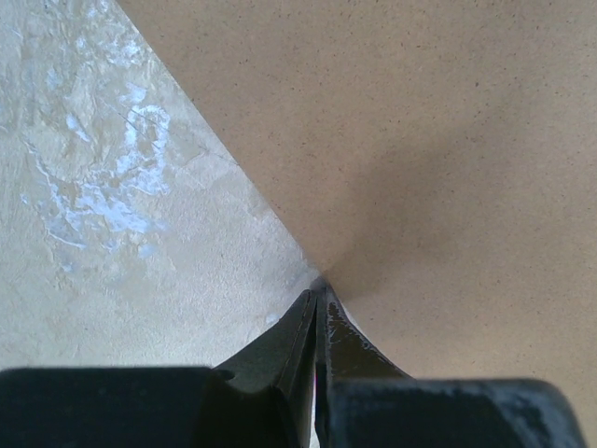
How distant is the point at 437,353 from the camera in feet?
0.503

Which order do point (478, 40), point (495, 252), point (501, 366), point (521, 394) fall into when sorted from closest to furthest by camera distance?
point (521, 394)
point (478, 40)
point (495, 252)
point (501, 366)

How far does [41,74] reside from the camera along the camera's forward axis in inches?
4.88

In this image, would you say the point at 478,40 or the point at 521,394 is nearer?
the point at 521,394

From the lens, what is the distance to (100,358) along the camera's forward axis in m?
0.183

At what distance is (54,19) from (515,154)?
13.4 centimetres

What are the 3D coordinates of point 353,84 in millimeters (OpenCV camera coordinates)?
(15, -39, 110)

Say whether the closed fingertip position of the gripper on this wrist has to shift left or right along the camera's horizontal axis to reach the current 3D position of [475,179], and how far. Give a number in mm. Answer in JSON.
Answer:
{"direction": "right", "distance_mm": 45}

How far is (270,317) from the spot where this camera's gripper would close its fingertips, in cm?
2.3

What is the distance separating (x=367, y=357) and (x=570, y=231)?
86 mm

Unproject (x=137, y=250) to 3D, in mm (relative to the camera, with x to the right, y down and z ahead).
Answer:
(-57, 10, 151)

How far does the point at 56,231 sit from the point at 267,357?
0.108 meters

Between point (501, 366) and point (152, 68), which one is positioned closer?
point (152, 68)

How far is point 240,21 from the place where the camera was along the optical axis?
108mm

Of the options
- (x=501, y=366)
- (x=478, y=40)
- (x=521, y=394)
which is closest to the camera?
(x=521, y=394)

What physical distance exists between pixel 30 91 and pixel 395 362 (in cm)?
15.5

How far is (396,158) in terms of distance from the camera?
118 millimetres

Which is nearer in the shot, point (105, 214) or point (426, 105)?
point (426, 105)

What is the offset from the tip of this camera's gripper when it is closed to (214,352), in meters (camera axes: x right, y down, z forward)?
(-0.043, 0.027, 0.023)

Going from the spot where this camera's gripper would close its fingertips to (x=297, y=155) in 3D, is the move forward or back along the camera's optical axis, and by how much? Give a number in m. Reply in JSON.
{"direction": "back", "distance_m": 0.024}

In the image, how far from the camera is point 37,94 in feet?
0.417

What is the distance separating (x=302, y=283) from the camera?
0.482 feet

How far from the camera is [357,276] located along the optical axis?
14.2 cm

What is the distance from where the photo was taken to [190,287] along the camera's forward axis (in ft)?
0.510

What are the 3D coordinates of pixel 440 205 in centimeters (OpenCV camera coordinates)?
(4.5, -0.6, 12.3)

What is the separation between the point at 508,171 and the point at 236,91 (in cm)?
8.3

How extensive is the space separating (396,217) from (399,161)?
0.019 m
